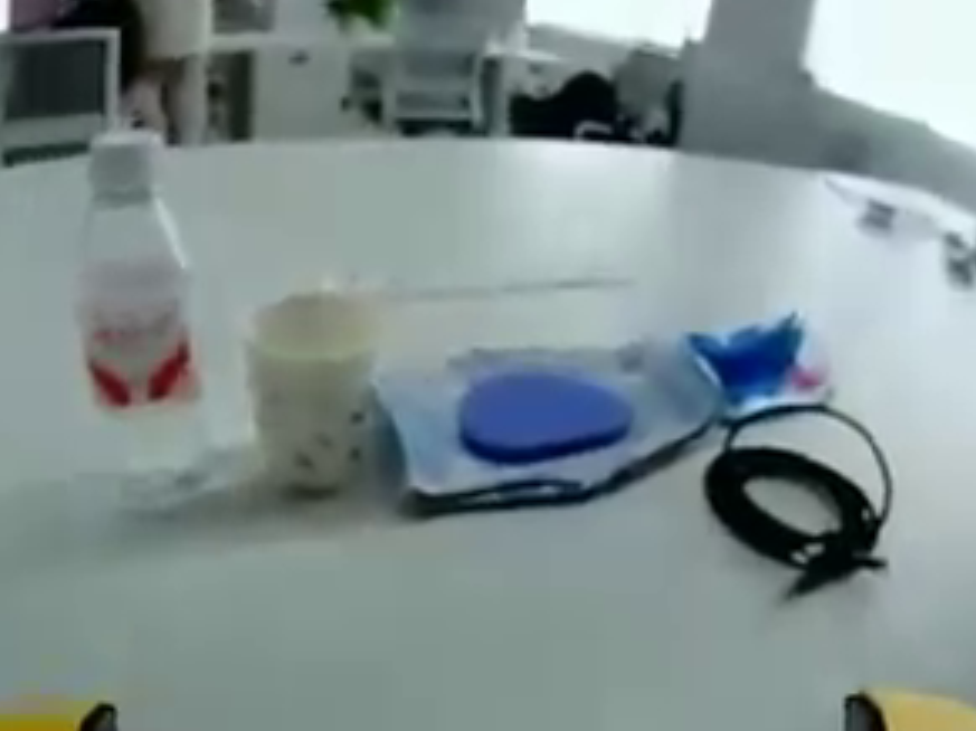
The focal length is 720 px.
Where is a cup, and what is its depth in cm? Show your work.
Location: (303, 461)
Edge pixels: (313, 293), (313, 491)
Size in the image = 491 − 293 = 198 px
Real size ≈ 10.1 cm
Distance from the camera = focal length × real size ÷ size in the image = 720 × 10.1 ÷ 198 = 36.7 cm
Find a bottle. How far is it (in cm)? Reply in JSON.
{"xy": [132, 286], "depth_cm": 26.7}
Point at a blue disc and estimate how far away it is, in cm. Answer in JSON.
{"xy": [528, 417], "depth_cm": 41.0}
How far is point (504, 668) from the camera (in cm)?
27.6
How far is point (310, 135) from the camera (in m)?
3.041
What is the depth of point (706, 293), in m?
0.657
